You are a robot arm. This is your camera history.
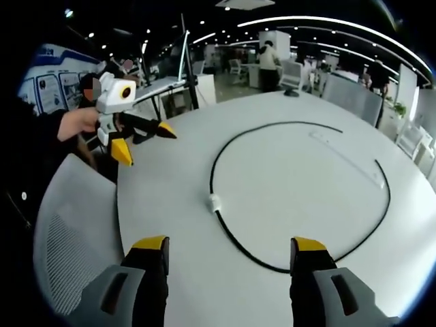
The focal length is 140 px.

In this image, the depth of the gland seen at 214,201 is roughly 0.25 m.
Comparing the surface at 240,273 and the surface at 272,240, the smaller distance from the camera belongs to the surface at 240,273.
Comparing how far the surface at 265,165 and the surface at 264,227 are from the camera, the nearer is the surface at 264,227.
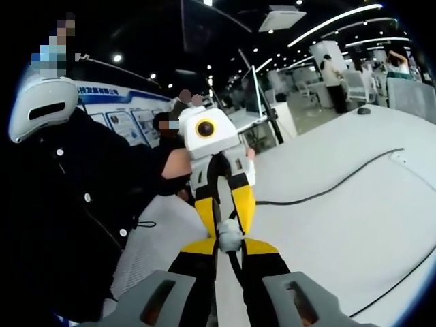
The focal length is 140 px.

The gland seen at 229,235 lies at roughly 0.11 m from the camera.
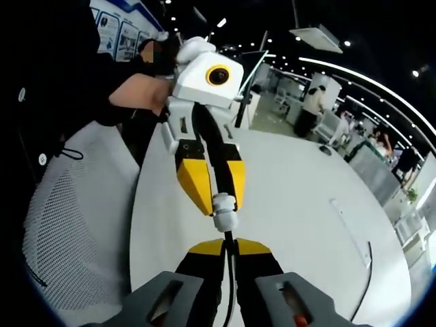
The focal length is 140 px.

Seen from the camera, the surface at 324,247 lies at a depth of 0.26 m.
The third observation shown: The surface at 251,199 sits 0.34 m from the camera.
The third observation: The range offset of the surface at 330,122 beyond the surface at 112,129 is 1.88 m.
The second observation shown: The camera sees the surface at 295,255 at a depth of 0.21 m.
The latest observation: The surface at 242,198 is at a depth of 0.13 m.
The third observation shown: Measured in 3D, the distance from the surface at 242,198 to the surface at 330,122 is 2.98 m.
